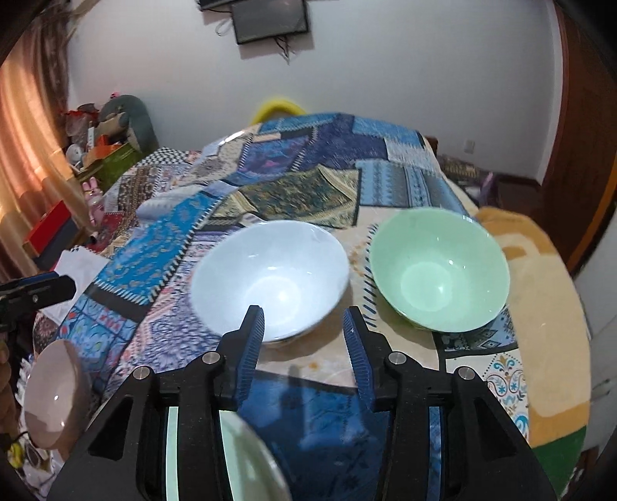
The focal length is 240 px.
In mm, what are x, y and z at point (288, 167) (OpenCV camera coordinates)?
(-29, -191, 492)

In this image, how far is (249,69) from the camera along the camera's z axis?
1.032 meters

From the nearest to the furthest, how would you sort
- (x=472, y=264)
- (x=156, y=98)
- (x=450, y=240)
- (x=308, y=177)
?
(x=472, y=264) < (x=450, y=240) < (x=308, y=177) < (x=156, y=98)

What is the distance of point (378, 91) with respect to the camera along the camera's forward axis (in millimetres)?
1081

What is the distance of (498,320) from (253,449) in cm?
23.3

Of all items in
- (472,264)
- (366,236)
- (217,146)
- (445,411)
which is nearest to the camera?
(445,411)

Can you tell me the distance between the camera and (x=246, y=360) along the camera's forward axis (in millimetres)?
80

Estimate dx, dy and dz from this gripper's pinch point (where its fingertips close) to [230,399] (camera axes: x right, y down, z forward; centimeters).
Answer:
(-2.3, 0.8, -6.8)

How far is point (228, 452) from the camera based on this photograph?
115mm

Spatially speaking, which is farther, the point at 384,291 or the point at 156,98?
the point at 156,98

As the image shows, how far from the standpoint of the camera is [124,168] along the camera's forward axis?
1.133m

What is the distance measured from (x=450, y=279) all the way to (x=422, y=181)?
24.1cm

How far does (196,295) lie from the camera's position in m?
0.196

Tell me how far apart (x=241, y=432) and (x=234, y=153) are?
68.3cm

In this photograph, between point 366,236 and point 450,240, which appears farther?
point 366,236

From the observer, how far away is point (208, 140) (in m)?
1.374

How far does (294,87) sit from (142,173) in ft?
3.092

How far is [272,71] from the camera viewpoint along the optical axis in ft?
3.416

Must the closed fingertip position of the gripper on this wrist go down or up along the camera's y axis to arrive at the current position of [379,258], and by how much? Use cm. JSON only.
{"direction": "up", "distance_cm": 3.5}

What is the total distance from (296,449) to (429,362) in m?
0.123

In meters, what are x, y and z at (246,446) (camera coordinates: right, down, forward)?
(-0.036, 0.123, 0.115)

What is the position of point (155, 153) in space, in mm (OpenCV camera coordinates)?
(-593, -414, 769)

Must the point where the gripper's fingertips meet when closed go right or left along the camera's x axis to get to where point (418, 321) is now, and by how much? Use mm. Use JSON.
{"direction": "right", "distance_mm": 86}

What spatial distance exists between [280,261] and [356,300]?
0.297 feet

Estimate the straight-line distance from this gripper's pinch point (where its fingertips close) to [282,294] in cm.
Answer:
11.3

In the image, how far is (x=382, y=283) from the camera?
0.649 ft

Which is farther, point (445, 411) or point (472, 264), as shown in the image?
point (472, 264)
